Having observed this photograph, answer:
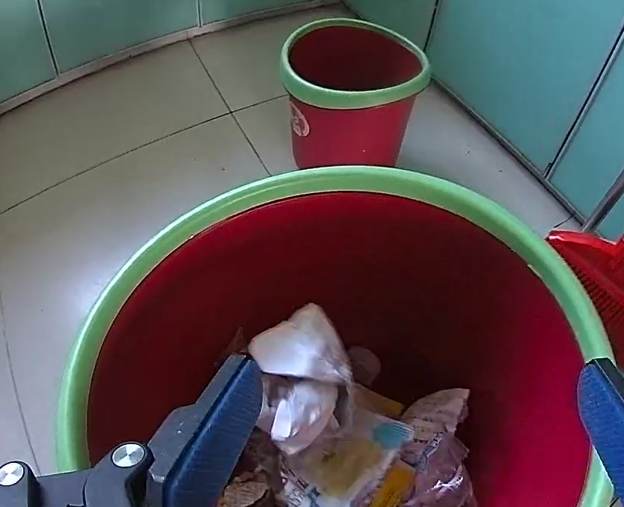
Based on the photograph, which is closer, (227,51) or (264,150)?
(264,150)

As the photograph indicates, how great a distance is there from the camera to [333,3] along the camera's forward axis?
1.249 metres

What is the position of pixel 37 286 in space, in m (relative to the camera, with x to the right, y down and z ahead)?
(-0.507, 0.063, 0.735)

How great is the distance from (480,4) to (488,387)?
79.8cm

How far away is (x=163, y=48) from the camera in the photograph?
1117mm

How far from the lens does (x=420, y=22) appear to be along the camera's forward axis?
0.958 metres

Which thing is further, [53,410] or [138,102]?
[138,102]

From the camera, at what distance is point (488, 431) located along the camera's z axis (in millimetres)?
270

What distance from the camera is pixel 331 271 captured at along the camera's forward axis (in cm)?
28.6

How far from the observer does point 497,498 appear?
235mm

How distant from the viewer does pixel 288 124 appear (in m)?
0.951

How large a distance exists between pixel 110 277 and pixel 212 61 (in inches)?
24.44

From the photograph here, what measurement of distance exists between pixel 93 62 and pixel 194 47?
0.277 m

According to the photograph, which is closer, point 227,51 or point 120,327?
point 120,327

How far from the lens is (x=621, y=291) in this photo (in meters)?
0.558

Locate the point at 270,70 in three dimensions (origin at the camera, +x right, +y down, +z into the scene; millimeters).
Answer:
(-115, -438, 1064)

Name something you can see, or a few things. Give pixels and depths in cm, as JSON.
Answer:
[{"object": "crumpled paper", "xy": [304, 360], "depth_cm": 24.0}]

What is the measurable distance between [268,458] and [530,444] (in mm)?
148
